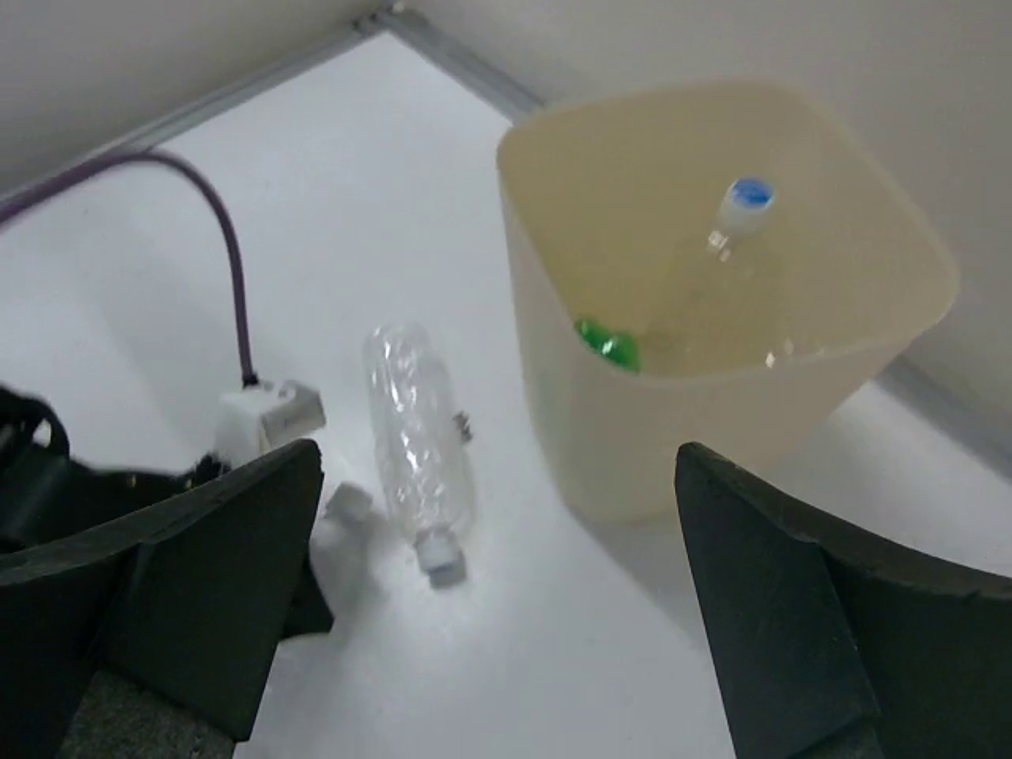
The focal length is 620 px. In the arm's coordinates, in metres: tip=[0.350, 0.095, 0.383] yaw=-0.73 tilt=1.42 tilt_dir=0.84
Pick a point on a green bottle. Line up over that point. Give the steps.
Green bottle: pixel (609, 342)
Spot straight below the gripper: (507, 654)
Offset right in the image ≈ 0.079 m
Offset up in the image ≈ 0.222 m
Image right, in the arm's axes = (cos(yaw), sin(yaw)) = (cos(-0.73), sin(-0.73)) = (0.745, -0.667)
Image up, in the arm's axes = (-sin(yaw), cos(yaw)) = (0.667, 0.745)
Move = offset right · image right + offset up · image up = 0.079 · (0.745, -0.667) + 0.222 · (0.667, 0.745) = (0.207, 0.113) m
New position = tip + move = (0.350, 0.095) + (0.207, 0.113) = (0.557, 0.208) m
Distance to move = √(0.207² + 0.113²) = 0.236 m
Already lined up (within 0.02 m)? 0.236 ≥ 0.02, so no
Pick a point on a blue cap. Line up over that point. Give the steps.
Blue cap: pixel (750, 193)
Spot straight below the gripper: (507, 654)
Offset right in the image ≈ 0.155 m
Offset up in the image ≈ 0.247 m
Image right, in the arm's axes = (cos(yaw), sin(yaw)) = (cos(-0.73), sin(-0.73)) = (0.745, -0.667)
Image up, in the arm's axes = (-sin(yaw), cos(yaw)) = (0.667, 0.745)
Move = offset right · image right + offset up · image up = 0.155 · (0.745, -0.667) + 0.247 · (0.667, 0.745) = (0.280, 0.081) m
New position = tip + move = (0.350, 0.095) + (0.280, 0.081) = (0.630, 0.176) m
Distance to move = √(0.280² + 0.081²) = 0.291 m
Already lined up (within 0.02 m)? 0.291 ≥ 0.02, so no
